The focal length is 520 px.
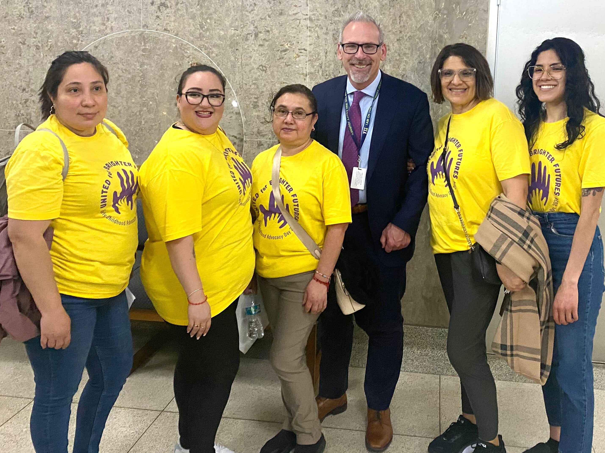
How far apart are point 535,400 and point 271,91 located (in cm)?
228

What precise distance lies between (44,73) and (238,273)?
240cm

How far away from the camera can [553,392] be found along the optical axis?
2.14 metres

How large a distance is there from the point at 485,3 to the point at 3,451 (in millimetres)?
3219

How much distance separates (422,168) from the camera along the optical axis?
7.21 ft

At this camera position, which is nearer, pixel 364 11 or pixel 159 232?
pixel 159 232

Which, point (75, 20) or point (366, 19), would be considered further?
point (75, 20)

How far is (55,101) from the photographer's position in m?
1.58

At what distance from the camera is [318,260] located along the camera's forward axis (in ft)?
6.74

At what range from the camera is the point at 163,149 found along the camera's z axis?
1661 millimetres

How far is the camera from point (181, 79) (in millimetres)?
1753

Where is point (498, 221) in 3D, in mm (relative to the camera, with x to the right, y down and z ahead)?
(693, -17, 1836)

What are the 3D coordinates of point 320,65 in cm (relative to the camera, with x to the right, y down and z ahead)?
(11, -95, 307)

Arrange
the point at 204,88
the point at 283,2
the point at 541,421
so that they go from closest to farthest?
1. the point at 204,88
2. the point at 541,421
3. the point at 283,2

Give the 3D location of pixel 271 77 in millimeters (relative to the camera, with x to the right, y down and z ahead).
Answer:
(-186, -898, 3139)

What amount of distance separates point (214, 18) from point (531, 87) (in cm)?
194

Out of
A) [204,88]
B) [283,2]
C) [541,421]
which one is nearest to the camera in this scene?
[204,88]

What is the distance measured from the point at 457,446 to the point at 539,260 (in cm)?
96

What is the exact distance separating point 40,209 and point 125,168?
313 millimetres

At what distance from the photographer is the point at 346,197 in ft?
6.59

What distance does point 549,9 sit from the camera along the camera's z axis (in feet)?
8.97

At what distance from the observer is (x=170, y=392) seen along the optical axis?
2.80 metres

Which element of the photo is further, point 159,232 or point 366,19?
point 366,19
